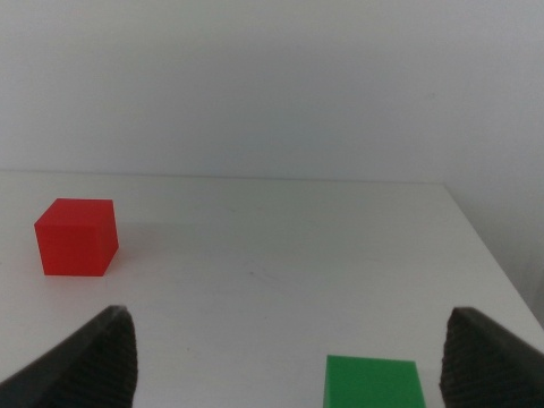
In image terms, is the red cube at column 75, row 227 left of the end effector? Reply YES or NO. YES
Looking at this wrist-camera photo, should the end effector go up or down to be pointed right at the green cube at column 370, row 383? Go down to aim at the green cube at column 370, row 383.
quick check: the green cube at column 370, row 383 left or right of the tool tip Right!
How far is the red cube at column 75, row 227 in front of your fingers, counting only the gripper's forward direction? The red cube at column 75, row 227 is 0.30 m ahead.
